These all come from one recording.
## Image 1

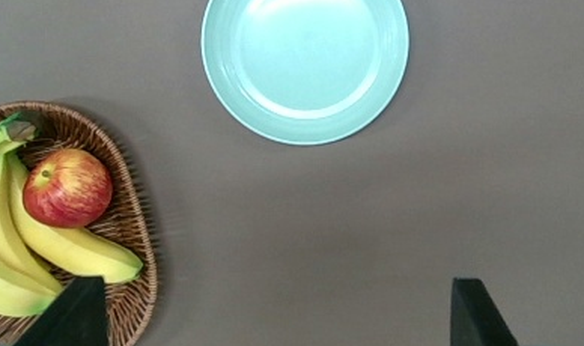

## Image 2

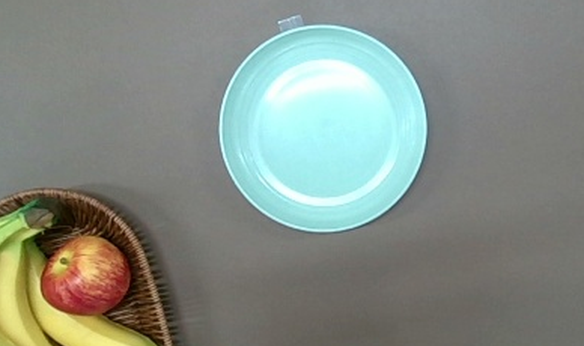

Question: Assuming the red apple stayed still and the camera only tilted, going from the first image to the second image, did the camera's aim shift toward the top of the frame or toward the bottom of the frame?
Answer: toward the top of the frame

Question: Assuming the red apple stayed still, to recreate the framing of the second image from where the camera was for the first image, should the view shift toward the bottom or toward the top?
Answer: toward the top

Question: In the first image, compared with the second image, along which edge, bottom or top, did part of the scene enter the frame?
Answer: bottom

